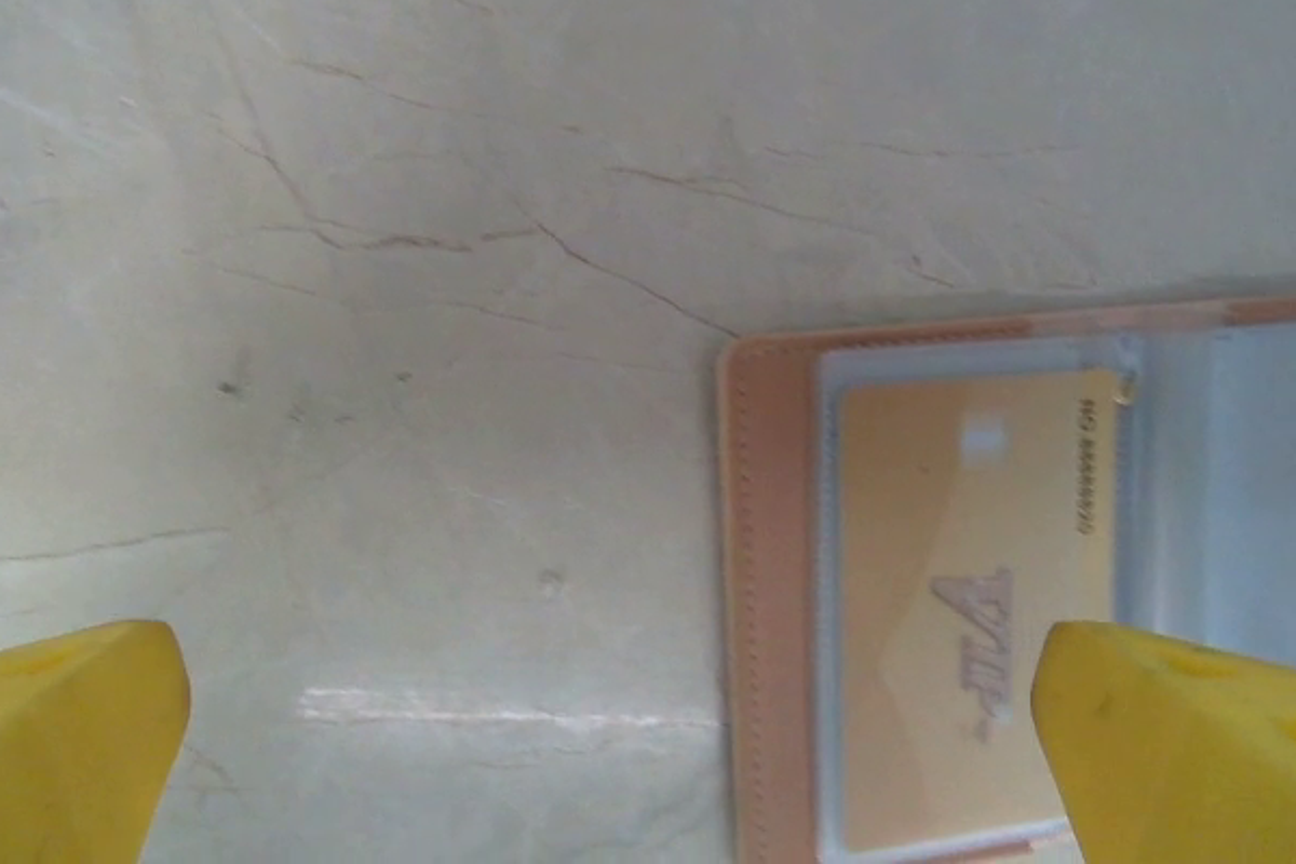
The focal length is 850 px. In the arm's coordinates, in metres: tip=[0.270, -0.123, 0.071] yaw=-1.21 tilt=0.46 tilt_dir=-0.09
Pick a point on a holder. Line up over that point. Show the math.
Holder: pixel (767, 627)
Going straight down, the gripper lands at: (541, 539)
Offset right in the image ≈ 0.041 m
Offset up in the image ≈ -0.019 m
Image right, in the arm's axes = (cos(yaw), sin(yaw)) = (cos(-1.21), sin(-1.21)) = (0.353, -0.936)
Image up, in the arm's axes = (-sin(yaw), cos(yaw)) = (0.936, 0.353)
Move = offset right × image right + offset up × image up = 0.041 × (0.353, -0.936) + (-0.019) × (0.936, 0.353) = (-0.003, -0.045) m
New position = tip + move = (0.270, -0.123) + (-0.003, -0.045) = (0.267, -0.168) m
Distance to move = √((-0.003)² + (-0.045)²) = 0.045 m
Lined up before the move (within 0.02 m)? 0.045 ≥ 0.02, so no
